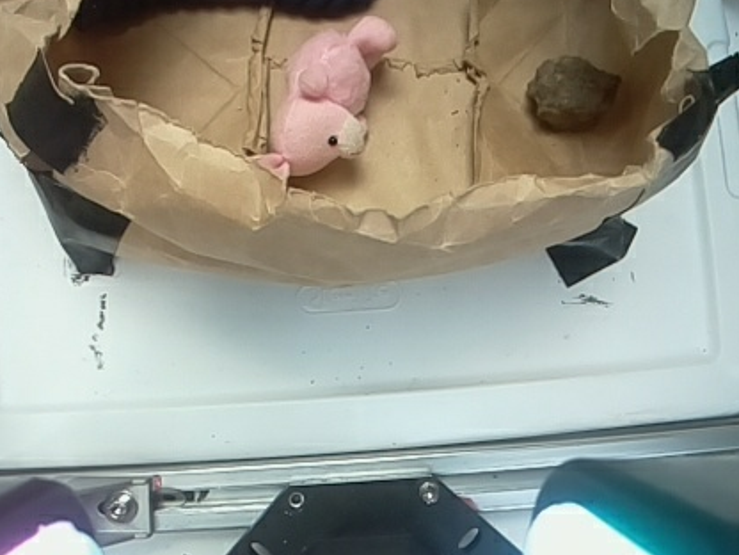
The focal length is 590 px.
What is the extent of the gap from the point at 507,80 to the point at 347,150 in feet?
0.318

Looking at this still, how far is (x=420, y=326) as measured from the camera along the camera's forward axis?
28.3cm

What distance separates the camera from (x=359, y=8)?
297mm

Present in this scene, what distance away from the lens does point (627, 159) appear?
268 mm

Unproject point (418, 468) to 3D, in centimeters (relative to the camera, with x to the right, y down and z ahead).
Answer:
(2.3, 8.8, 27.1)

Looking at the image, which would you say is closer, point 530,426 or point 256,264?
point 256,264

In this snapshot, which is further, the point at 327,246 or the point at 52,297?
the point at 52,297

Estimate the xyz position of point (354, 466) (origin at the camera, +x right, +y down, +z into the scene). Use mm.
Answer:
(-6, 87, 268)

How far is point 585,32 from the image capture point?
30.1 centimetres

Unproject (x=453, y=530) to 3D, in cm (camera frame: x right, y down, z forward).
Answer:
(3.7, 11.0, 25.3)

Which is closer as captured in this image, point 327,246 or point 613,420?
point 327,246

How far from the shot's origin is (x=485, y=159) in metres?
0.282

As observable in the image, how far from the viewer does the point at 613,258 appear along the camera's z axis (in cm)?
28.3

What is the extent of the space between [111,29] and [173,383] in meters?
0.176

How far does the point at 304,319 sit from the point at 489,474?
0.368 ft

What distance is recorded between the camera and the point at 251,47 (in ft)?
0.938

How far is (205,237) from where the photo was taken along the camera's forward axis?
6.65 inches

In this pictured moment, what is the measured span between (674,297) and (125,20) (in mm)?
302

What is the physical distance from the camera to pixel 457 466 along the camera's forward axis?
0.892ft

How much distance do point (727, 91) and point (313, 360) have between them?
187mm

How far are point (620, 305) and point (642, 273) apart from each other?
0.064 ft
